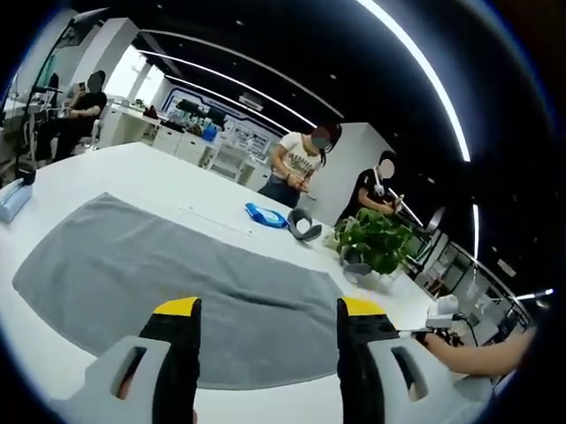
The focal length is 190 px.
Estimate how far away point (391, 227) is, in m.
0.713
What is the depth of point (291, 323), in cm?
30.3
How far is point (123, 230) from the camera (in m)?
0.268
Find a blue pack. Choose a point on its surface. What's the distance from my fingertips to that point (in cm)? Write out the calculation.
Where the fingertips would meet: at (272, 287), depth: about 12.4 cm
Blue pack: at (268, 216), depth: about 76.0 cm
Forward = object depth - fingertip depth = 76.0 - 12.4 = 63.6 cm
Right of the fingertips: about -2.8 cm
Down from the fingertips: about -4.4 cm
Distance = sqrt(forward^2 + right^2 + down^2) = sqrt(63.6^2 + (-2.8)^2 + (-4.4)^2) = 63.8 cm
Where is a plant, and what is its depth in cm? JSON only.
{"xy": [378, 236], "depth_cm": 68.6}
